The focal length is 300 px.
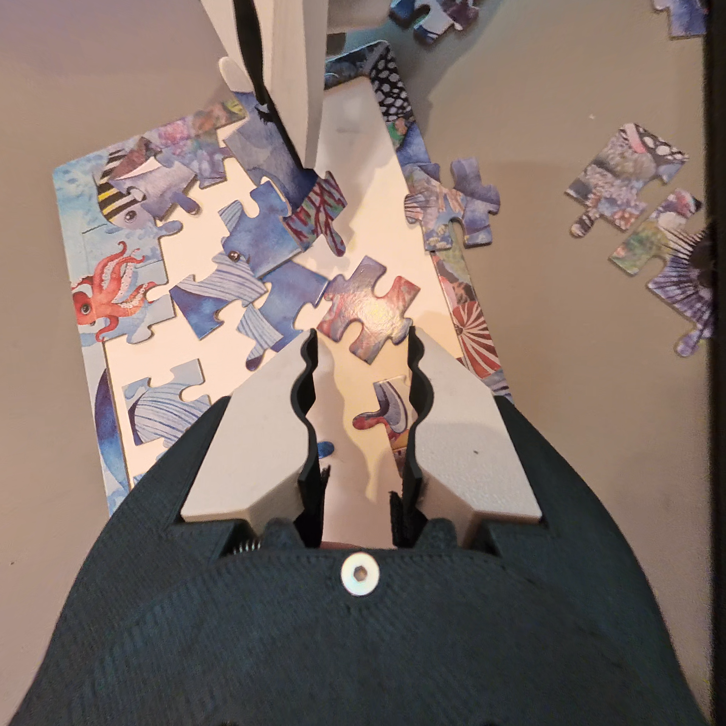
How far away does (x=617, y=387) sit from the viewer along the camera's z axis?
140 millimetres

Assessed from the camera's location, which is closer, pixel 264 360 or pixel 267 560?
pixel 267 560

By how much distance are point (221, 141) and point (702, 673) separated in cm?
34.3

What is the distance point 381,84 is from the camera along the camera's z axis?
0.17 m

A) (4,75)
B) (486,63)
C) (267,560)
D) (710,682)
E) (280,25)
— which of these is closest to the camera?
(267,560)

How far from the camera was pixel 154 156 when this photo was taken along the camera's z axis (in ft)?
0.59

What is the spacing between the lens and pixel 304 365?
0.11 meters

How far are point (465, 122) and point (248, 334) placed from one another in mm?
161

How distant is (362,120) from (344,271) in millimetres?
87

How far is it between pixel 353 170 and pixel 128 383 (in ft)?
0.56

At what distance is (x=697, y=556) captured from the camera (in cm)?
13.0

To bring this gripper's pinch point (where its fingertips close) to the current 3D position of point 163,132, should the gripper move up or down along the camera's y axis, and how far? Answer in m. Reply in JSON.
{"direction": "up", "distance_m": 0.123}

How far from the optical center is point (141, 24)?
0.19 metres

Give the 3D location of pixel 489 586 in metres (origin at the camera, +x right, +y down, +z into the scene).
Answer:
(0.020, 0.035, 0.048)

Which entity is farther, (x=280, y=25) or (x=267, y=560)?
(x=280, y=25)

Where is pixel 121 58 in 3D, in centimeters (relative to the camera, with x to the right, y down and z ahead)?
(-15.2, -19.1, 19.1)

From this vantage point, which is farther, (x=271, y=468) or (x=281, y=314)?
(x=281, y=314)

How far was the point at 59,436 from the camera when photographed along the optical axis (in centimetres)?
17.0

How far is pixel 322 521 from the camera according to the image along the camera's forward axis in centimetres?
14.9

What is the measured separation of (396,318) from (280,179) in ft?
0.26

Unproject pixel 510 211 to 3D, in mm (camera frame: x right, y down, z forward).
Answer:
(74, -76, 154)

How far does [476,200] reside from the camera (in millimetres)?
156

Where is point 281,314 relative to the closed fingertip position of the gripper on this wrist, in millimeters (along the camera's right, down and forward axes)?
(-43, -10, 11)

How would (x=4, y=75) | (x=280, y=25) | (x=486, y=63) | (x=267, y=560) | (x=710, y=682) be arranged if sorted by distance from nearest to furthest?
(x=267, y=560), (x=280, y=25), (x=710, y=682), (x=486, y=63), (x=4, y=75)

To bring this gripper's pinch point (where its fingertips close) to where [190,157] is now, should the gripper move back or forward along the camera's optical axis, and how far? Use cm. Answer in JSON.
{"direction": "forward", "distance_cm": 2.6}

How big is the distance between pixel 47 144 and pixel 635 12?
0.34m

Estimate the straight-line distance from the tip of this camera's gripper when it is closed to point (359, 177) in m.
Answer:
0.09
